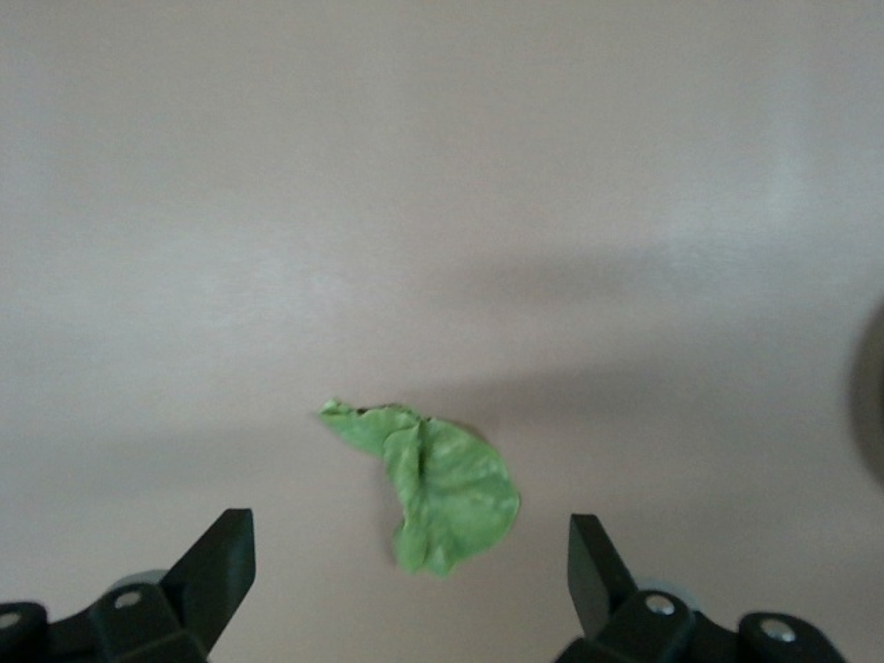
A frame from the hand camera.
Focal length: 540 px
How far forward is the lettuce, measured from the fingertips along where the gripper points? Use centimeters. Round it. Just the number.
19
